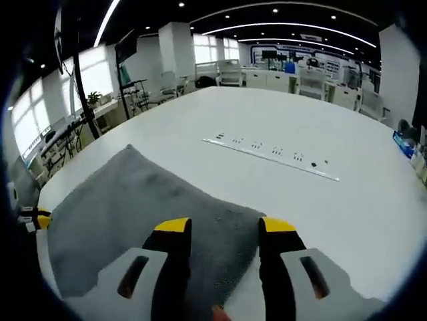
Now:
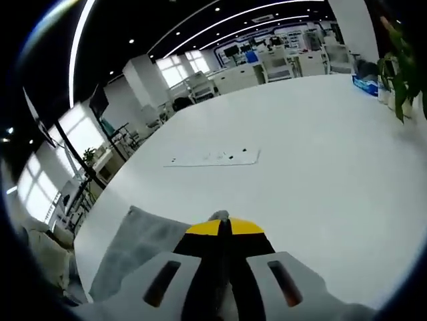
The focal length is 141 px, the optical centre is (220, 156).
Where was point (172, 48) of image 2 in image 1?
[214, 28]
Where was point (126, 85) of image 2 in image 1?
[156, 45]
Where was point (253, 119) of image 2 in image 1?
[319, 130]
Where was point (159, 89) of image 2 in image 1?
[187, 61]
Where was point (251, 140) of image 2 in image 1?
[326, 152]
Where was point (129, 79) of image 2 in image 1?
[161, 41]
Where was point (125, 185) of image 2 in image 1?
[129, 143]
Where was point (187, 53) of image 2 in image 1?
[225, 39]
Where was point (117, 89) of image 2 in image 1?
[146, 45]
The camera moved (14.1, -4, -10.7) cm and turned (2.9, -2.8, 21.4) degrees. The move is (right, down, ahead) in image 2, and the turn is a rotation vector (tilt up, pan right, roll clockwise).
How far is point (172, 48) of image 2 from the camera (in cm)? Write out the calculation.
Match in image 1: (214, 28)
Lens distortion: too large to triangulate
Depth by eye: about 428.6 cm
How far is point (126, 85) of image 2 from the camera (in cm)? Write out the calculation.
Match in image 1: (156, 45)
Lens distortion: too large to triangulate
Depth by eye: about 383.9 cm
